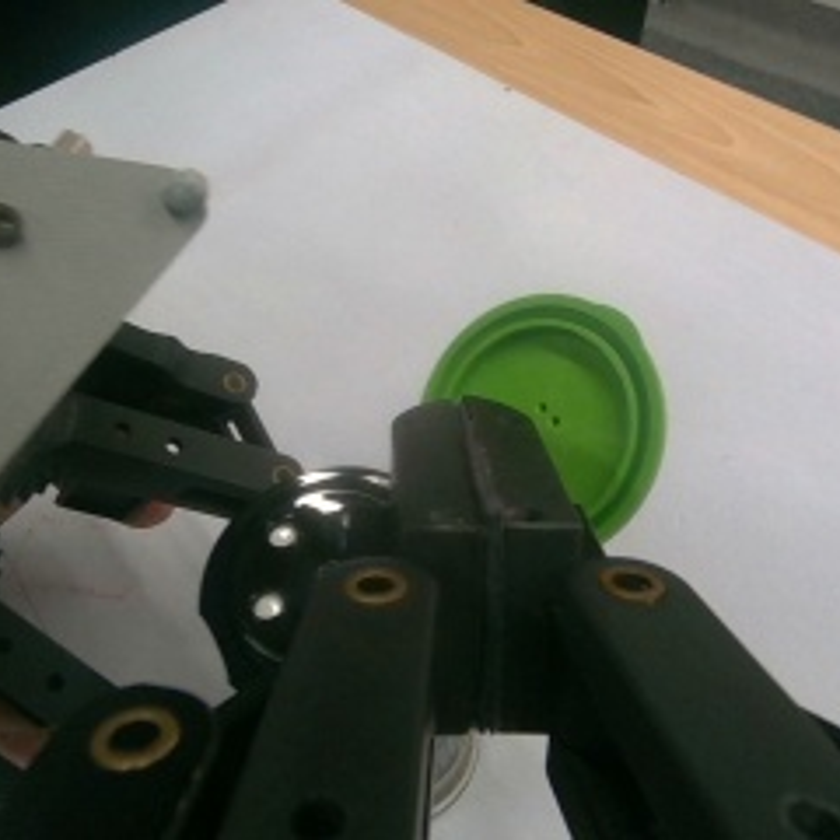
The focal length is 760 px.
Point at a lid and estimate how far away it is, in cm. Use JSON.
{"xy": [551, 358], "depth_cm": 11.9}
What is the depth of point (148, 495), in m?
0.144
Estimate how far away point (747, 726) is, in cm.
6.4
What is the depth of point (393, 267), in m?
0.301
